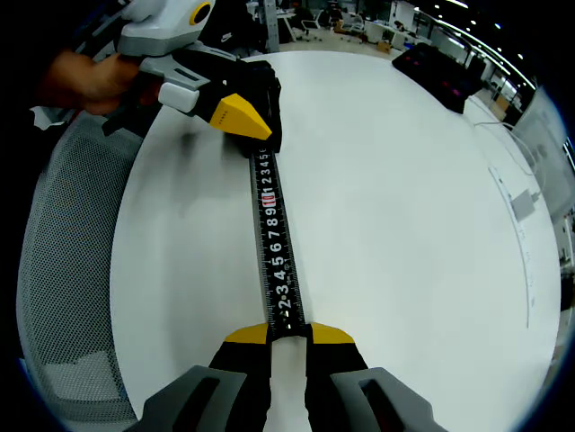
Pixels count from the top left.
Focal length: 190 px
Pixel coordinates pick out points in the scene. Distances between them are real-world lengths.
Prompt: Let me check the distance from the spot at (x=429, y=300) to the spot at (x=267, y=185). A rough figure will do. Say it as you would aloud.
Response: seventeen centimetres

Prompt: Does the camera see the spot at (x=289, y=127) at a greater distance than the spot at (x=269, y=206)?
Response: yep

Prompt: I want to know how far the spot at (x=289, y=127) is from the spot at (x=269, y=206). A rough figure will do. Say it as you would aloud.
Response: twelve centimetres

